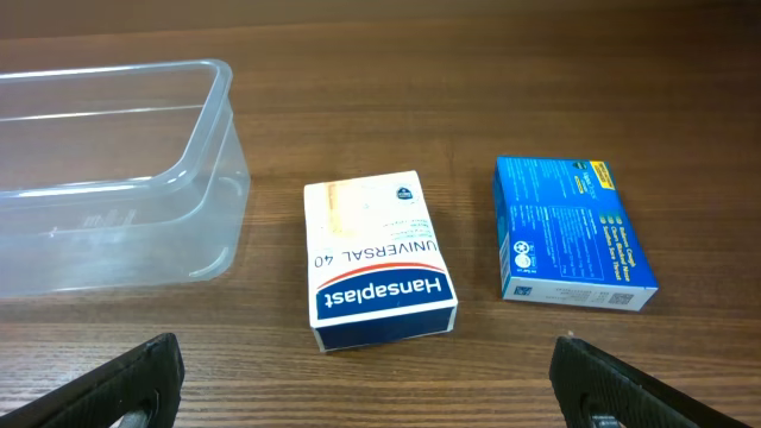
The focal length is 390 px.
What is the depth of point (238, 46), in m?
0.510
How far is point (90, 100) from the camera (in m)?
0.277
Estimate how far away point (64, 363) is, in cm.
22.8
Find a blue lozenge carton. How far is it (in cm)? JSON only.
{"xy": [572, 256], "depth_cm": 22.9}
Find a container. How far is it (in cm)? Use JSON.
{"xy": [96, 153], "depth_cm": 36.6}
